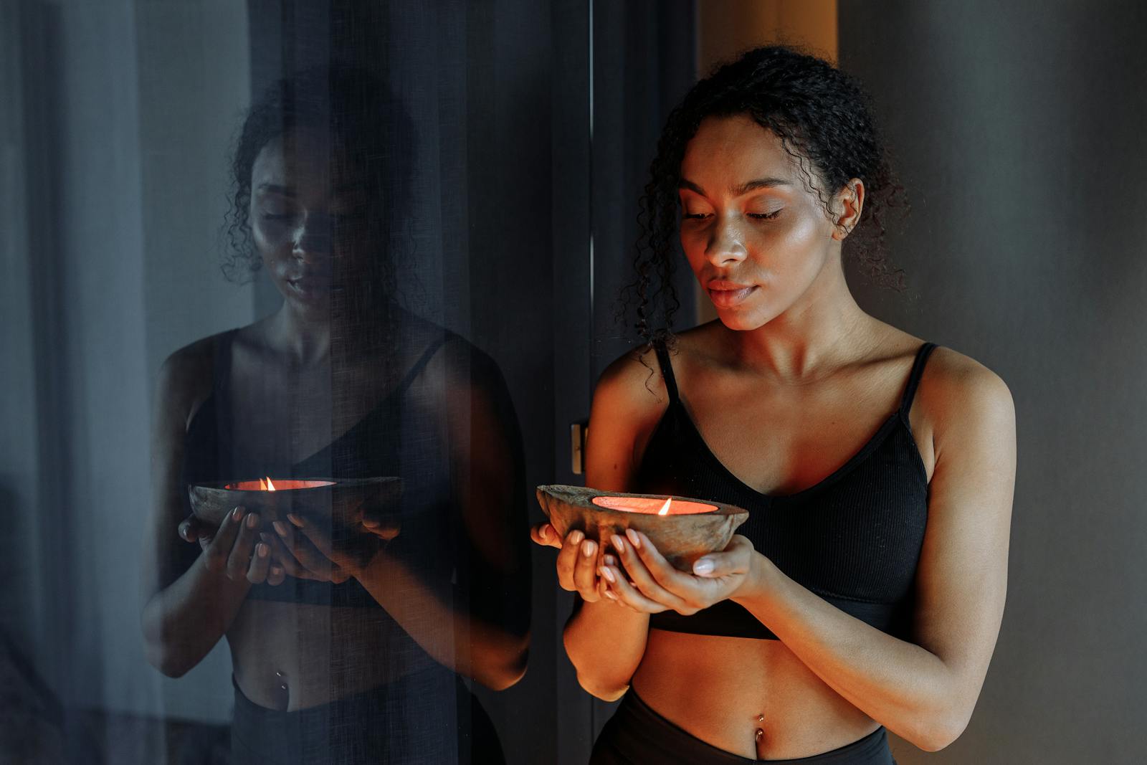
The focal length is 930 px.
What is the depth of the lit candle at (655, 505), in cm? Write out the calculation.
Opposite edges: (593, 504), (718, 507)
Real size ≈ 12.4 cm
Size in the image = √((718 - 593)² + (507 - 504)²) = 125 px
Distance = focal length · real size / size in the image = 930 · 12.4 / 125 = 92.3 cm
